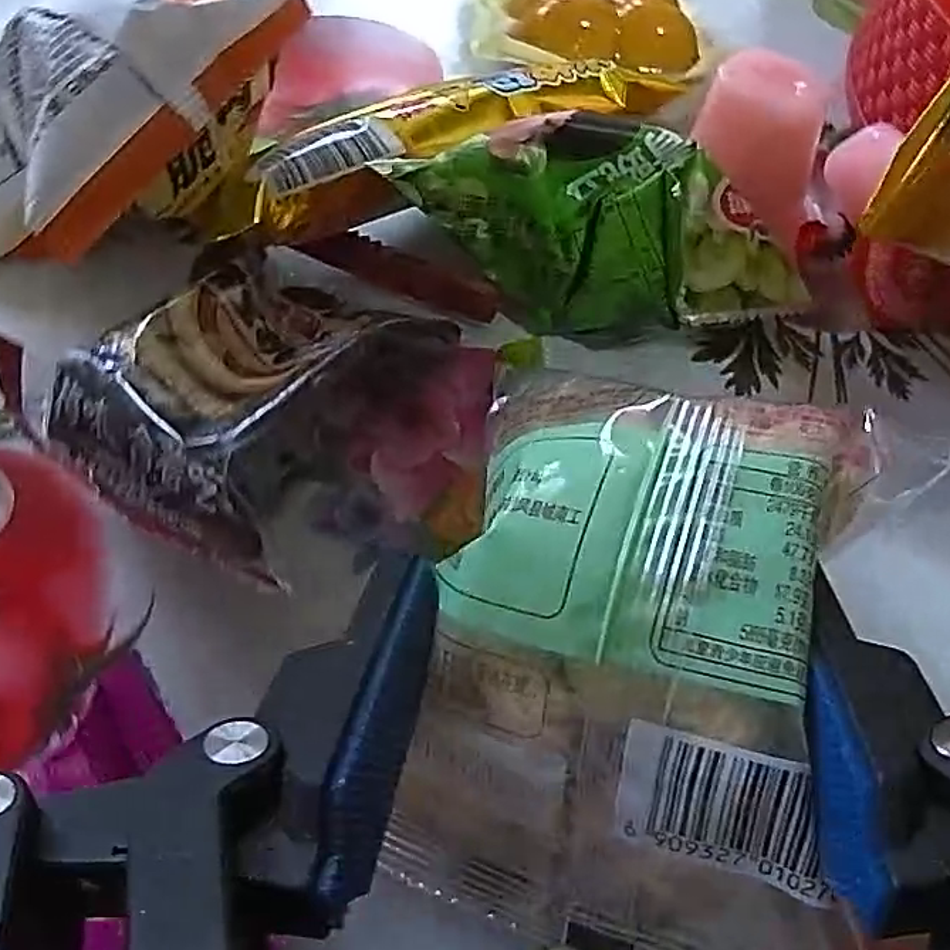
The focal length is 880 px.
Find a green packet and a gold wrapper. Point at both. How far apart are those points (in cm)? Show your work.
Green packet: at (614, 229), depth ≈ 16.1 cm
Gold wrapper: at (314, 183), depth ≈ 15.7 cm
Gap in the image plane ≈ 5.7 cm
Depth gap = 16.1 − 15.7 = 0.4 cm
Straight-line distance = √(gap in the image plane² + depth gap²) = √(5.7² + 0.4²) = 5.7 cm
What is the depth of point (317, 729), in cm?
7.8
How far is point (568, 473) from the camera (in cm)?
10.8
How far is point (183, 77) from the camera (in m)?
0.14
